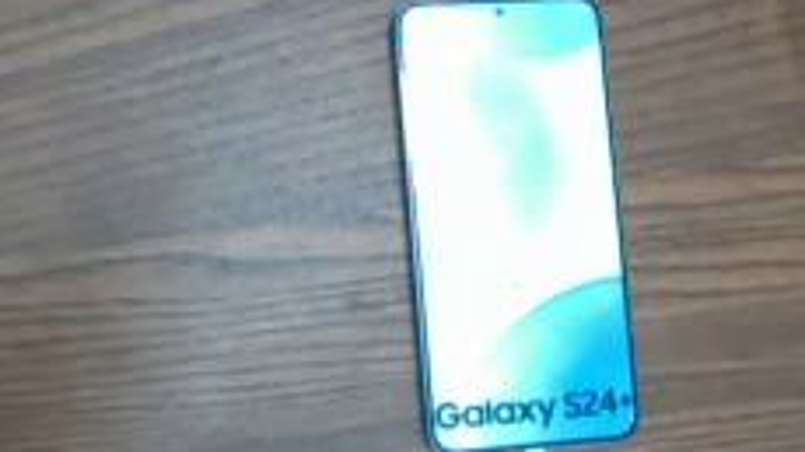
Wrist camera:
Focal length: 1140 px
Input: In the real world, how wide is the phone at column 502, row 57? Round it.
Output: 7 centimetres
